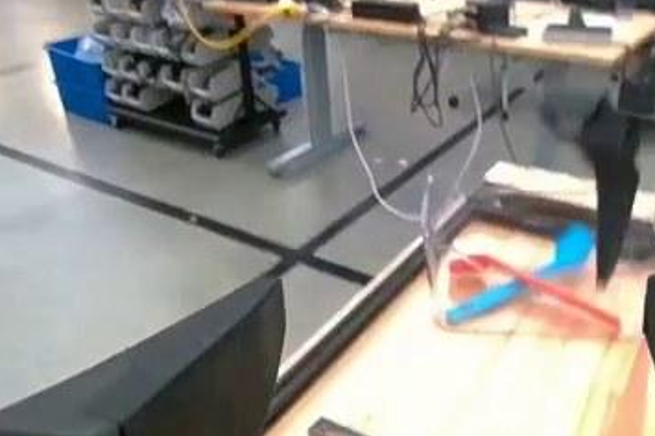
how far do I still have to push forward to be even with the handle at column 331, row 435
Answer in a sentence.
Looking down the gripper's axis, the fingertips are behind the handle at column 331, row 435 by 29.6 cm.
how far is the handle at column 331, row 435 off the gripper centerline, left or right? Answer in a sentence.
Taken left-right from the claw, the handle at column 331, row 435 is located 8.1 cm to the left.
